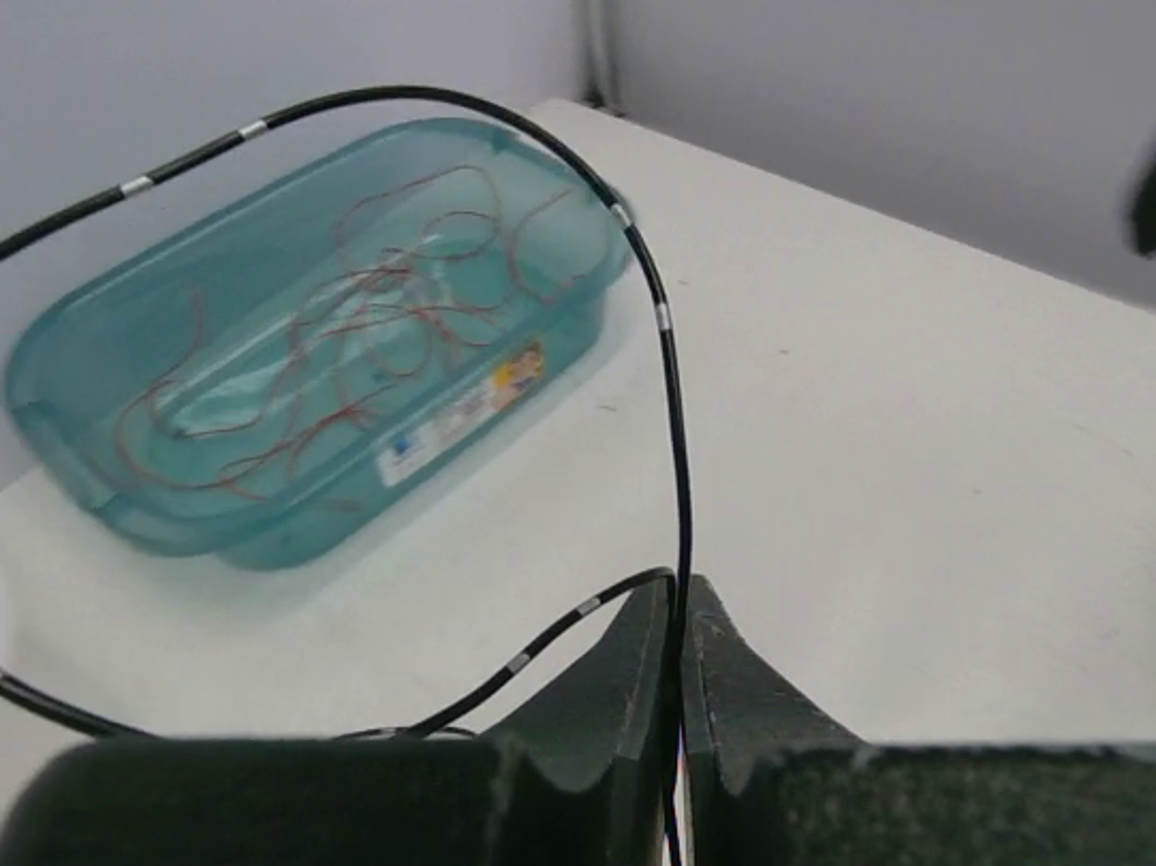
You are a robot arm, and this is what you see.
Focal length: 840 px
[request] please estimate depth for the translucent teal plastic tub @ (246,388)
A rough figure will do.
[reply] approx. 575 mm
[request] What is the length of the translucent teal plastic tub @ (246,388) at its widest or tallest, whichever is longer? A rough figure will do.
[reply] approx. 362 mm
